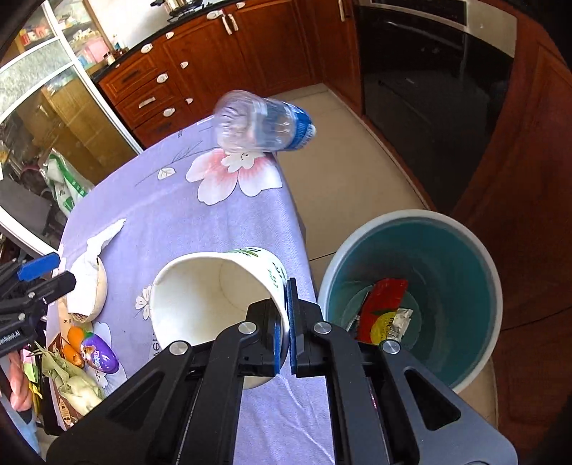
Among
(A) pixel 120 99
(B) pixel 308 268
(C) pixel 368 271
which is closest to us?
(B) pixel 308 268

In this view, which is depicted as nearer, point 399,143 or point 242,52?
point 399,143

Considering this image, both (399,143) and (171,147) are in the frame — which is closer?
(171,147)

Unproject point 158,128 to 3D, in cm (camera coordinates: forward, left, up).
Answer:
(113.1, 79.7, 65.0)

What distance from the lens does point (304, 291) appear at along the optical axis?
0.585ft

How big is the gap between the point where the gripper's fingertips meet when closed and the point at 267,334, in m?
0.052

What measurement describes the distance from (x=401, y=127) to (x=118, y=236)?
81.6cm

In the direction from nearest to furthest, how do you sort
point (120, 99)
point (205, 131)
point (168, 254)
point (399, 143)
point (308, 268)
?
1. point (308, 268)
2. point (168, 254)
3. point (205, 131)
4. point (399, 143)
5. point (120, 99)

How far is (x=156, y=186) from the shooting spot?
12.01 inches

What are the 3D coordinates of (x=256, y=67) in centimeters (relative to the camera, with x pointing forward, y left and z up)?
(98.6, 15.0, 92.2)

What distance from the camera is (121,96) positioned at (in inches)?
33.30

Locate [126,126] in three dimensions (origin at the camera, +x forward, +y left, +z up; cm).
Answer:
(102.1, 100.3, 66.6)

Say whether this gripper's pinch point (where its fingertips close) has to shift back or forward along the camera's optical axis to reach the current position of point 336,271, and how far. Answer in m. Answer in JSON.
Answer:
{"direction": "forward", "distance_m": 0.103}

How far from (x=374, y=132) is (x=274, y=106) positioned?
0.757 metres

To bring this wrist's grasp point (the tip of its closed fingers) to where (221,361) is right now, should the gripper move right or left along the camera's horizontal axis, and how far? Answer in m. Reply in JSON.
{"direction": "left", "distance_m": 0.021}

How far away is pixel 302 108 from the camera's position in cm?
114.5

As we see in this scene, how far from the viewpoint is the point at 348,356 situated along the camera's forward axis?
0.061 meters

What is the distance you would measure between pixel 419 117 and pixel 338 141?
49.2 centimetres

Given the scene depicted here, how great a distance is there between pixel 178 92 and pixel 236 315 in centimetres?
133.3

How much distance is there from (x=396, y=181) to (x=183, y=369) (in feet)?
2.924

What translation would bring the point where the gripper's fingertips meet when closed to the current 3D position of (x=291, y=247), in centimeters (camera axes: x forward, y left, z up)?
(7.1, -0.6, 2.1)

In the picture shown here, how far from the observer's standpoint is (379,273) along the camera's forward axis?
38.9cm

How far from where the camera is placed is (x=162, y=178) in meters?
0.311

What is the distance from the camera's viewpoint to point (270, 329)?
0.080 m

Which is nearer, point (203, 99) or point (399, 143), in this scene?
point (399, 143)

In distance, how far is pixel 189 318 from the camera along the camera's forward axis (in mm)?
113

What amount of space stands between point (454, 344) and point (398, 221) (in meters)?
0.214
